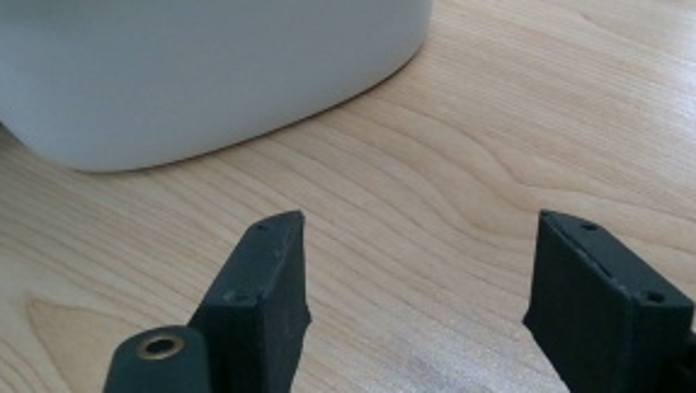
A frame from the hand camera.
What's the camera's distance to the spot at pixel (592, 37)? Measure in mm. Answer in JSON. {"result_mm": 224}
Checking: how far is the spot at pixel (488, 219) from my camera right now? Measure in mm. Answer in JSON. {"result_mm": 165}
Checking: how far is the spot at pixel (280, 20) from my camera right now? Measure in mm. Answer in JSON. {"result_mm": 171}
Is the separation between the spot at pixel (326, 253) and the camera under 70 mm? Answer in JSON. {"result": false}
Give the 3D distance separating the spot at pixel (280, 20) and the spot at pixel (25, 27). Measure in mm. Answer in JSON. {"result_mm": 70}
